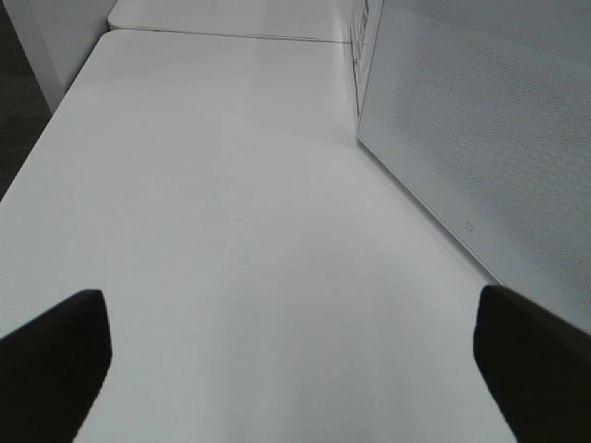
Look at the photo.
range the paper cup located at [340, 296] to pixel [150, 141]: no paper cup visible
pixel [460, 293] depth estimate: 39.9 centimeters
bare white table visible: yes
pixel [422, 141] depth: 42.7 centimeters
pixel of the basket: no basket visible
